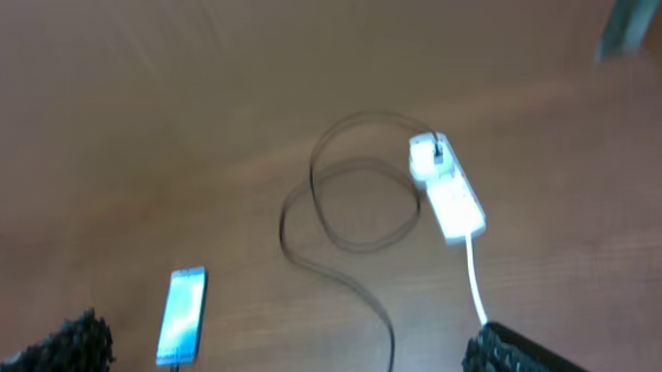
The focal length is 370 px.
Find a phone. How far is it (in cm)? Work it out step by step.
Pixel: (178, 346)
Endpoints: (175, 364), (189, 268)
Size in the image = √((189 − 175)² + (364 − 268)²) = 97 px
Actual size ≈ 17.4 cm
Depth = focal length × actual size ÷ size in the image = 370 × 17.4 ÷ 97 = 66.4 cm
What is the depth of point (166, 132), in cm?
79.6
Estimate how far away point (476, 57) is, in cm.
69.3
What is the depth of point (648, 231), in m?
0.507
